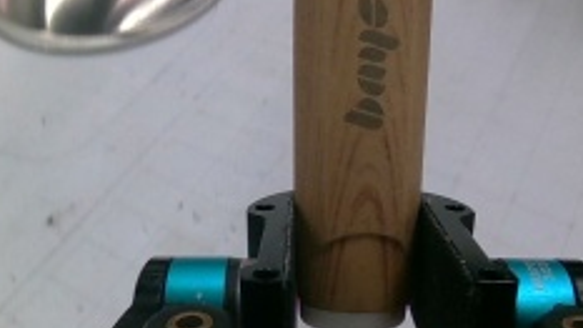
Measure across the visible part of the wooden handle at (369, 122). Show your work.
Actual span ≈ 2.0 cm
Endpoints: (296, 122), (424, 122)
Apparent span = 424 − 296 = 128 px
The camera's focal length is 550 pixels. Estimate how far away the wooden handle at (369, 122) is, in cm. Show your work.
Distance from the camera = focal length × actual span / apparent span = 550 × 2.0 / 128 = 8.6 cm
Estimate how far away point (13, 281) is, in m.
0.21
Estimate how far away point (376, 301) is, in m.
0.09
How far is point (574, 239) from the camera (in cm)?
21.6
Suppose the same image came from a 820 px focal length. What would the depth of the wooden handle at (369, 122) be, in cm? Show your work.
Distance from the camera = focal length × actual span / apparent span = 820 × 2.0 / 128 = 12.8 cm
